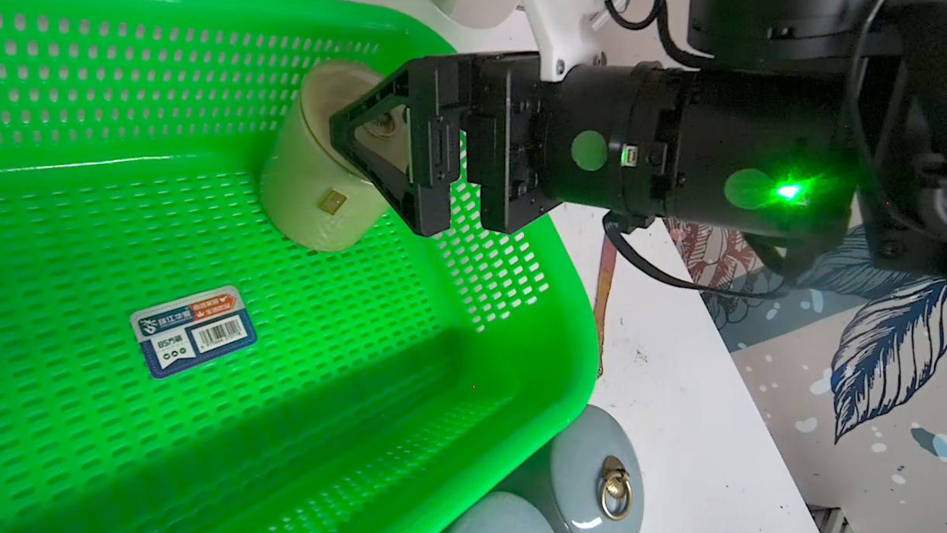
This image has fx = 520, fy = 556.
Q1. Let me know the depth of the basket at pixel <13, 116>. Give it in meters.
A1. I'd estimate 0.235 m.

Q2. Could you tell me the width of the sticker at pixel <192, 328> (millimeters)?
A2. Approximately 35 mm.

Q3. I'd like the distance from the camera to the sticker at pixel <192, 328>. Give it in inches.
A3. That's 11.0 in.

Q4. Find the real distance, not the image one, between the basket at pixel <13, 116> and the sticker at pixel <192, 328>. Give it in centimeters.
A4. Best guess: 12.0 cm.

